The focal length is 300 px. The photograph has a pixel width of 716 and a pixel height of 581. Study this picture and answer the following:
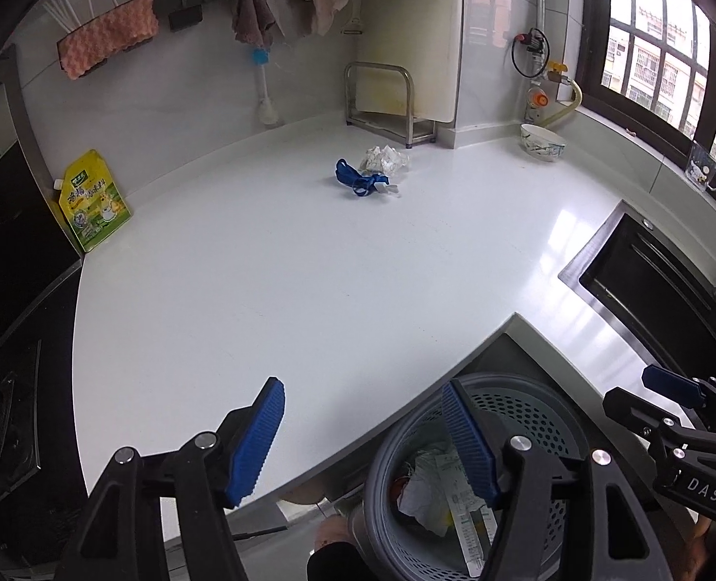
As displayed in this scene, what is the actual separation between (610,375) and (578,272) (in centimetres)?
14.8

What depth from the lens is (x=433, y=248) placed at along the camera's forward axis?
340 millimetres

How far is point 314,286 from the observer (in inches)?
12.10

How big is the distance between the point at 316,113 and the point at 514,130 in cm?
50.1

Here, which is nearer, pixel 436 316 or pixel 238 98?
pixel 436 316

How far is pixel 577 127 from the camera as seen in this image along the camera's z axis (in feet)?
1.674

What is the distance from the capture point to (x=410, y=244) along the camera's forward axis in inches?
13.56

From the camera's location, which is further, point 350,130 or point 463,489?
point 350,130

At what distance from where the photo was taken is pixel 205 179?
0.512m

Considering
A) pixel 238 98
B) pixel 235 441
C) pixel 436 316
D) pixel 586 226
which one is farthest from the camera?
pixel 238 98

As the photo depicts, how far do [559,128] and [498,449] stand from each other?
2.727ft

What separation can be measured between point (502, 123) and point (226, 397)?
2.536ft

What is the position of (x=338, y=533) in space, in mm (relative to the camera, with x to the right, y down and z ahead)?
(-65, 732, 679)

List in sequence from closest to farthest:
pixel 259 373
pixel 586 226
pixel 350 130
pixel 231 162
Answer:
pixel 259 373 → pixel 586 226 → pixel 231 162 → pixel 350 130

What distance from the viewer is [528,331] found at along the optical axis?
0.267 m

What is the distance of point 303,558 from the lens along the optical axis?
2.117ft

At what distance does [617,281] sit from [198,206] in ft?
2.174

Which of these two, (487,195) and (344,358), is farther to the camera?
(487,195)

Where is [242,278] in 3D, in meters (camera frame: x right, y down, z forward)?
(-0.131, -0.015, 0.321)

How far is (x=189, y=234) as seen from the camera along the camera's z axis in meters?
0.392

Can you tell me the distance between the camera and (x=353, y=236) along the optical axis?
1.177ft

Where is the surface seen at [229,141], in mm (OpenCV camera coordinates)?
(-270, -316, 530)

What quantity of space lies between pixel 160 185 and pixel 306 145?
317 millimetres
